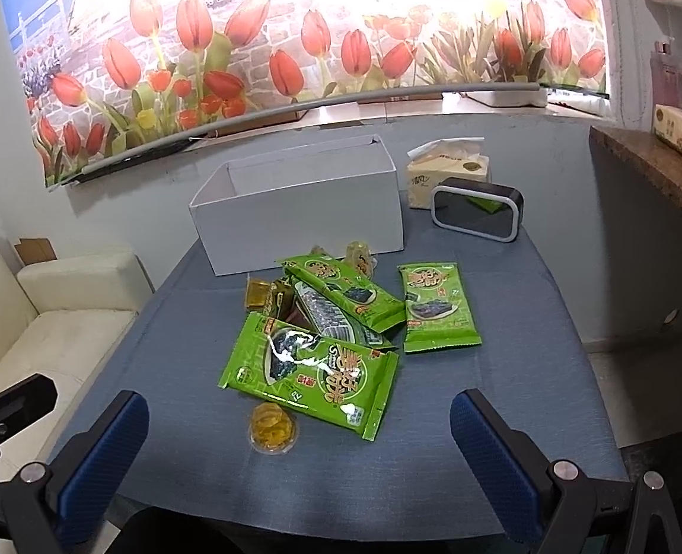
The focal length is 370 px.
distance camera to the blue cloth at (509, 353) (mm): 339
measured distance the black clock at (477, 209) to the point at (161, 60) (mm): 687
the black clock at (477, 209) depth value (mm): 495
depth at the cream sofa at (5, 311) (mm): 890
closer one (the open white box at (302, 206), the tissue pack at (448, 172)): open white box
estimated depth of the point at (1, 206) (mm): 921
Distance (the tissue pack at (448, 172), the cream sofa at (5, 311)) (mm): 1434
distance the blue cloth at (509, 353) to the open white box at (302, 206) (mm): 310
